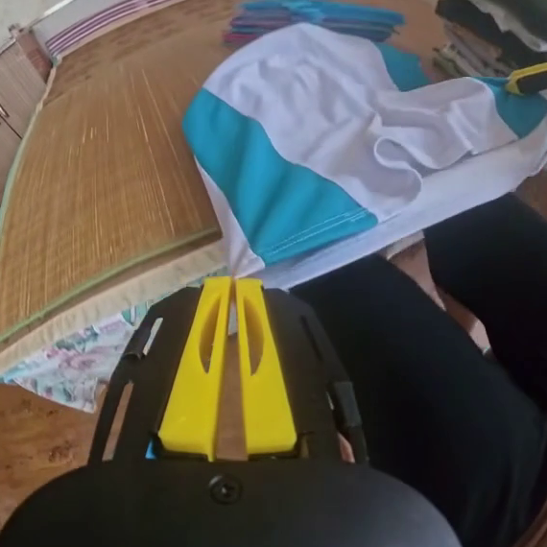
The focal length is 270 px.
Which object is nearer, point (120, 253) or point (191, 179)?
point (120, 253)

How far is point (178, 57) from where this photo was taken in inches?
25.61

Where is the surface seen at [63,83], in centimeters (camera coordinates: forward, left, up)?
(78.2, 89.5, 86.1)

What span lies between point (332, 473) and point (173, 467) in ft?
0.113

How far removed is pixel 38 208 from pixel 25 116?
4.431ft

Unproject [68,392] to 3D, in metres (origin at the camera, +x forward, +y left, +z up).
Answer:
(0.455, 0.449, -0.269)

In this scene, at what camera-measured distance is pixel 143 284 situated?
0.329 metres

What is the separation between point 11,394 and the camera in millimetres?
751

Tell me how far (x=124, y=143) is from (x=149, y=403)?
0.578 m

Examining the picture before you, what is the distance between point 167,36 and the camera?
786 millimetres

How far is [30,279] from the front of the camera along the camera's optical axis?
348mm

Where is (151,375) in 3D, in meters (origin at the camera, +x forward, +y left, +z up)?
(0.071, 0.035, -0.030)

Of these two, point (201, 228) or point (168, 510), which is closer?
point (168, 510)

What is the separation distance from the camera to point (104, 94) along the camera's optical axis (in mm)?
615

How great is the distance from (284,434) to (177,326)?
0.051m

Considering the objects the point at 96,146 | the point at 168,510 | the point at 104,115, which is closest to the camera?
the point at 168,510

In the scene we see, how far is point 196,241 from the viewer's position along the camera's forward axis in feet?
1.139

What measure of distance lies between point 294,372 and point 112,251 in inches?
14.40

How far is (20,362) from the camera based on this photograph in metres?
0.294

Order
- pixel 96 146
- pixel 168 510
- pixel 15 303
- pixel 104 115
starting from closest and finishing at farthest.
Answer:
pixel 168 510, pixel 15 303, pixel 96 146, pixel 104 115

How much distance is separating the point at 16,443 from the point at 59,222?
1114mm

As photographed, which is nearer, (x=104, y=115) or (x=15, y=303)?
(x=15, y=303)

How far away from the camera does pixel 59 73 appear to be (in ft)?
2.921
